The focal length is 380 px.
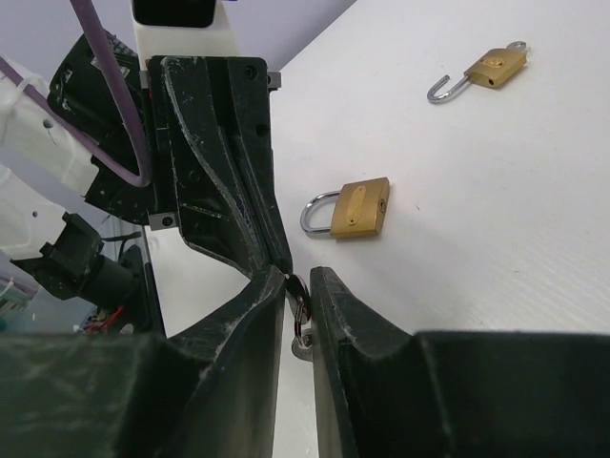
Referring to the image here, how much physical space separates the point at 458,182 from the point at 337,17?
58.5 cm

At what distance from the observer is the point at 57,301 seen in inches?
26.09

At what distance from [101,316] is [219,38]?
18.34 inches

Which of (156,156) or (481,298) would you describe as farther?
(481,298)

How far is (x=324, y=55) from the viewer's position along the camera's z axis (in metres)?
0.672

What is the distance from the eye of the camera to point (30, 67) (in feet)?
1.973

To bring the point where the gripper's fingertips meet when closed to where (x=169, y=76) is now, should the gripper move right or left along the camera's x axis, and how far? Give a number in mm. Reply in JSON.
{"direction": "left", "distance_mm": 63}

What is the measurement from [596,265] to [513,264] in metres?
0.048

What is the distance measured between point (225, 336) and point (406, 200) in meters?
0.315

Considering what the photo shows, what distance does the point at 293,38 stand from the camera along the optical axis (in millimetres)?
758

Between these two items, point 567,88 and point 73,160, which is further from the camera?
point 567,88

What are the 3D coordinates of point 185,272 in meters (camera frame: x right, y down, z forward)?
(-0.158, 0.062, 0.504)

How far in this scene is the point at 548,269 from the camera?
257mm

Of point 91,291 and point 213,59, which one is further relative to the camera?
point 91,291

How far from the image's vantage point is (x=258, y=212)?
17.1 cm

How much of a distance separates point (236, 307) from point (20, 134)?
289mm

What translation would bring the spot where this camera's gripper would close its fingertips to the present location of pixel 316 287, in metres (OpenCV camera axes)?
(0.007, 0.001, -0.031)

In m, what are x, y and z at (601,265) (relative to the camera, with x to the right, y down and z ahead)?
(0.195, 0.026, 0.241)

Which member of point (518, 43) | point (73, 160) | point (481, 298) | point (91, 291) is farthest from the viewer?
point (91, 291)

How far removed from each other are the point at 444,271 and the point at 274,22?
0.633m

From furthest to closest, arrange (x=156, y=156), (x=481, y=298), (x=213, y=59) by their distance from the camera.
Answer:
(x=481, y=298) → (x=156, y=156) → (x=213, y=59)

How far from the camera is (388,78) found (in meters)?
0.512

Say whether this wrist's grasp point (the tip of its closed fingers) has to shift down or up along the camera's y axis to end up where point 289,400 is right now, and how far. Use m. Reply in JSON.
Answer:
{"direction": "down", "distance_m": 0.125}

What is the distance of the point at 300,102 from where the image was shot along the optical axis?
2.006 feet

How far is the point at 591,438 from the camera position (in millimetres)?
29

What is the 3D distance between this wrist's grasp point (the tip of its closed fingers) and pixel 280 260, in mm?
14

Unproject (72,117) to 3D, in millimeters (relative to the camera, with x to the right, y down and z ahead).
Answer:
(-158, -74, 255)
